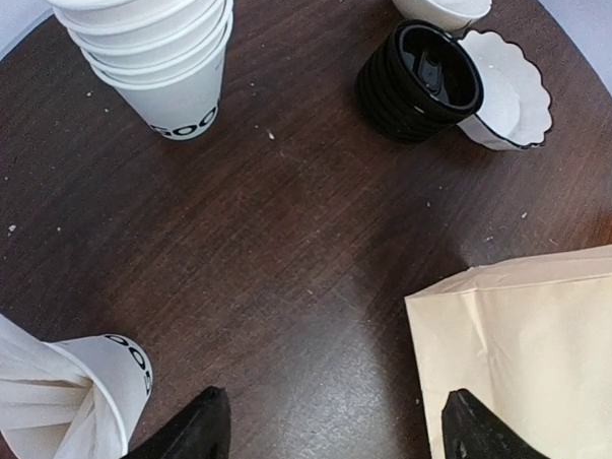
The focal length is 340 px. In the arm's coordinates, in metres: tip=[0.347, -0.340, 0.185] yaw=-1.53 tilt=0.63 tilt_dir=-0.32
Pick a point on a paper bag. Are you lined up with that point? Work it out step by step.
Paper bag: pixel (542, 334)
Going straight down, the gripper lands at: (282, 333)
Error right in the picture ~ 0.135 m
Error up in the picture ~ 0.005 m
Picture right, in the arm's axes = (cos(yaw), sin(yaw)) = (cos(-1.53), sin(-1.53)) = (0.041, -0.999)
Picture up, in the arm's axes = (-sin(yaw), cos(yaw)) = (0.999, 0.041)
Move = error right * picture right + error up * picture up = 0.135 * (0.041, -0.999) + 0.005 * (0.999, 0.041) = (0.011, -0.135) m
New position = tip + move = (0.347, -0.340) + (0.011, -0.135) = (0.358, -0.475) m
Distance to move = sqrt(0.011**2 + (-0.135)**2) = 0.135 m
Lined up (within 0.02 m)? 0.135 >= 0.02, so no
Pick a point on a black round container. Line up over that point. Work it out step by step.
Black round container: pixel (418, 84)
Going straight down, the gripper lands at: (282, 333)
Error right in the picture ~ 0.079 m
Error up in the picture ~ 0.173 m
Picture right, in the arm's axes = (cos(yaw), sin(yaw)) = (cos(-1.53), sin(-1.53)) = (0.041, -0.999)
Picture up, in the arm's axes = (-sin(yaw), cos(yaw)) = (0.999, 0.041)
Move = error right * picture right + error up * picture up = 0.079 * (0.041, -0.999) + 0.173 * (0.999, 0.041) = (0.176, -0.072) m
New position = tip + move = (0.347, -0.340) + (0.176, -0.072) = (0.523, -0.412) m
Distance to move = sqrt(0.176**2 + (-0.072)**2) = 0.190 m
Already lined up (within 0.02 m)? 0.190 >= 0.02, so no
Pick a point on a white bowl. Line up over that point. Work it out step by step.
White bowl: pixel (450, 3)
Going straight down, the gripper lands at: (282, 333)
Error right in the picture ~ 0.166 m
Error up in the picture ~ 0.345 m
Picture right, in the arm's axes = (cos(yaw), sin(yaw)) = (cos(-1.53), sin(-1.53)) = (0.041, -0.999)
Picture up, in the arm's axes = (-sin(yaw), cos(yaw)) = (0.999, 0.041)
Move = error right * picture right + error up * picture up = 0.166 * (0.041, -0.999) + 0.345 * (0.999, 0.041) = (0.351, -0.152) m
New position = tip + move = (0.347, -0.340) + (0.351, -0.152) = (0.698, -0.492) m
Distance to move = sqrt(0.351**2 + (-0.152)**2) = 0.382 m
Already lined up (within 0.02 m)? 0.382 >= 0.02, so no
